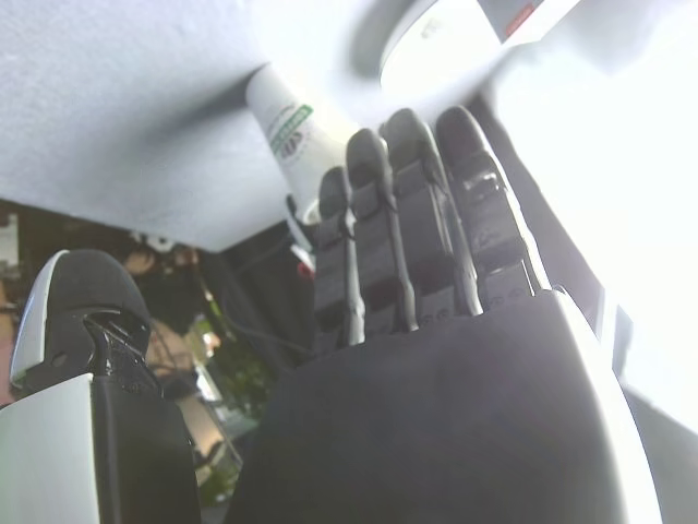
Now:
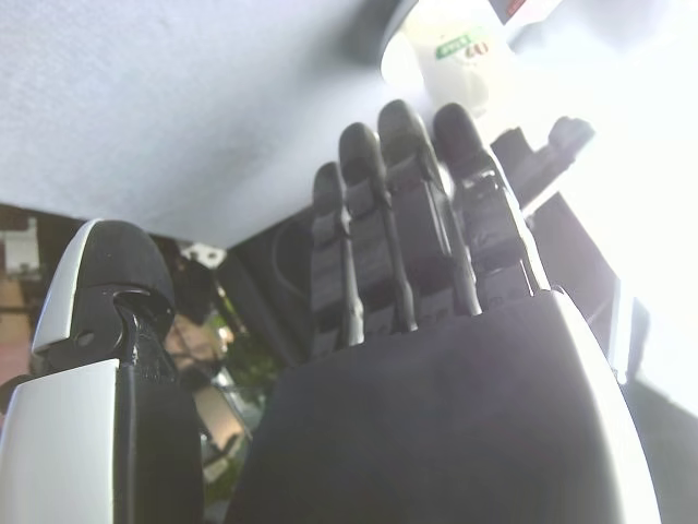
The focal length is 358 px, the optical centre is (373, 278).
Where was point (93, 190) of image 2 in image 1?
[94, 189]
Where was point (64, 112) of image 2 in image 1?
[75, 112]
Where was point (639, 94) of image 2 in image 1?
[624, 111]
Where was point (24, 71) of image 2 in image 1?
[40, 70]
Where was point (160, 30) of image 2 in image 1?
[175, 35]
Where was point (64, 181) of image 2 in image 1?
[67, 179]
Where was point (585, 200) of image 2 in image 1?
[571, 211]
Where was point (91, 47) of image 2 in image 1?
[107, 49]
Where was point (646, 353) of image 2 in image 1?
[629, 360]
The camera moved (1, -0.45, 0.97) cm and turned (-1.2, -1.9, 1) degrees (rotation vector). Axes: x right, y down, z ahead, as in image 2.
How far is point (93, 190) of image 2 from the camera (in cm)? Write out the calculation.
In image 1: (94, 189)
Lens distortion: small
Corrected for the turn = (94, 189) rotated by (1.2, 1.9, -1) degrees = (110, 188)
Parallax in x = 110 − 93 = 17 px
Pixels from centre = 110 − 373 = -263 px
Depth = (focal length × move right − pixels from centre × move ahead) ÷ parallax = (358 × 1 − (-263) × 0.97) ÷ 17 = (358 − (-255.11)) ÷ 17 = 613.11 ÷ 17 = 36.1 cm
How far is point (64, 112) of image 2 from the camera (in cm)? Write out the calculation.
In image 1: (75, 112)
Lens distortion: small
Corrected for the turn = (75, 112) rotated by (1.2, 1.9, -1) degrees = (89, 112)
Parallax in x = 89 − 64 = 25 px
Pixels from centre = 89 − 373 = -284 px
Depth = (focal length × move right − pixels from centre × move ahead) ÷ parallax = (358 × 1 − (-284) × 0.97) ÷ 25 = (358 − (-275.48)) ÷ 25 = 633.48 ÷ 25 = 25.3 cm
